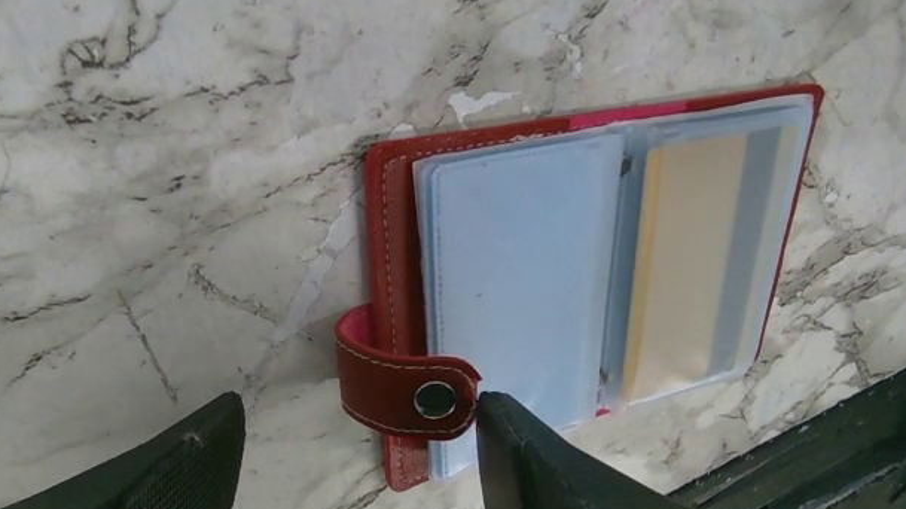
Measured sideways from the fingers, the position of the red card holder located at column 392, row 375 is 0.7 cm to the right.
